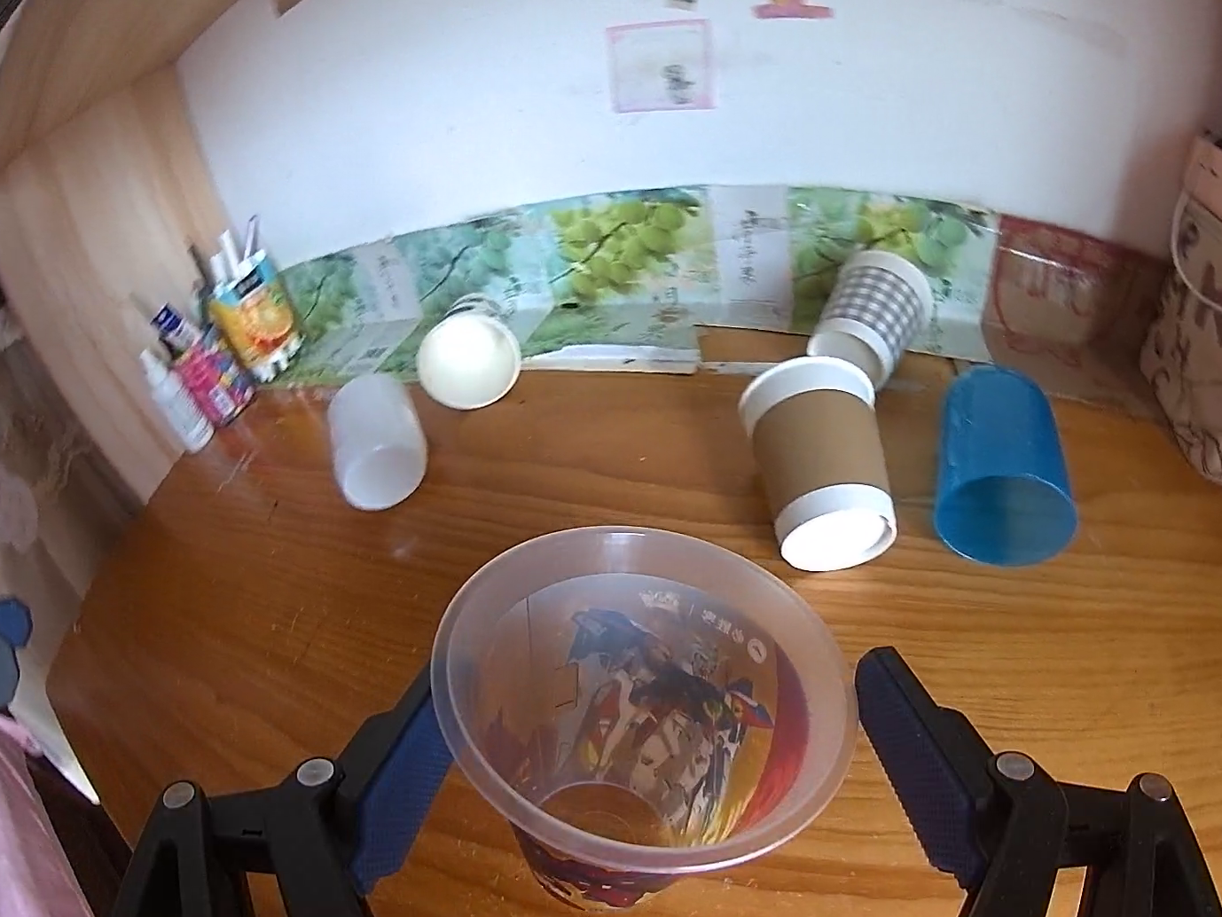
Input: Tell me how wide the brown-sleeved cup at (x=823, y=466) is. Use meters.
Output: 0.057
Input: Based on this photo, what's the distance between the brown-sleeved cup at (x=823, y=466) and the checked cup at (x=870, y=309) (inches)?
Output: 5.5
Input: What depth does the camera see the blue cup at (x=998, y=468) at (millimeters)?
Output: 206
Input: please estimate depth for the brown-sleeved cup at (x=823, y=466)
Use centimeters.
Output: 22.7
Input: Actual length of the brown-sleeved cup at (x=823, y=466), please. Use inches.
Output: 3.9
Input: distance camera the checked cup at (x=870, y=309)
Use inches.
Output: 11.9
